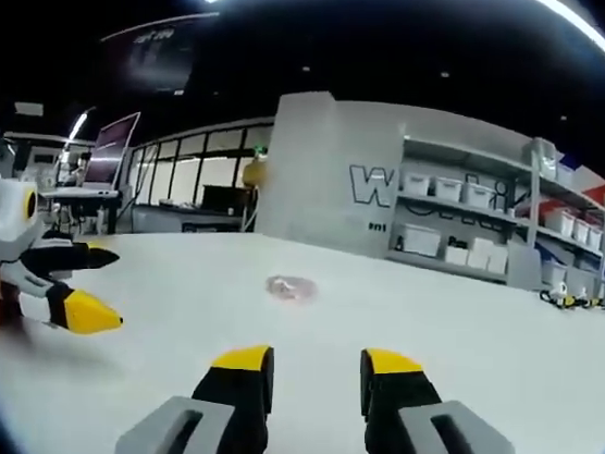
What's the camera depth reading for the tabletop at [472, 342]? No need to be exact.

24 centimetres

what is distance of the bag at [293, 287] to the camera
No need to be exact.

37 centimetres

Is it the spot at [432, 379] or the spot at [440, 186] that's farther from the camera?

the spot at [440, 186]

From this vantage point, how far off is the spot at [482, 144]? No need to be exact.

232 centimetres

What's the camera depth reading for the spot at [144, 260]? No need to be exact.

39 centimetres

